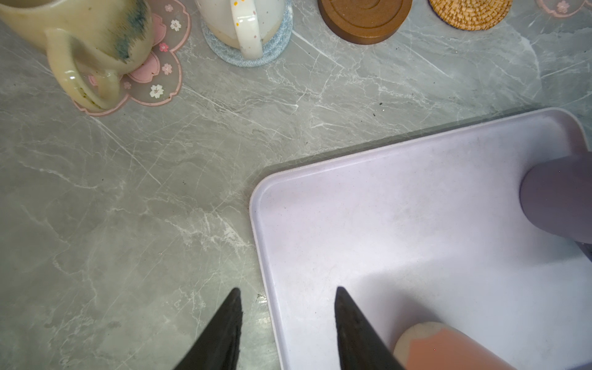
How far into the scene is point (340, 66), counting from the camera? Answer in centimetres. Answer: 24.1
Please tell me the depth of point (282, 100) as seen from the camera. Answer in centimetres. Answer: 23.5
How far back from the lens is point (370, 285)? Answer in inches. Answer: 8.7
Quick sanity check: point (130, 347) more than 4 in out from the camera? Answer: yes
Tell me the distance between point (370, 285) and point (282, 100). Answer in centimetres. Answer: 21.2
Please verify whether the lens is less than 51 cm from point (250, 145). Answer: yes
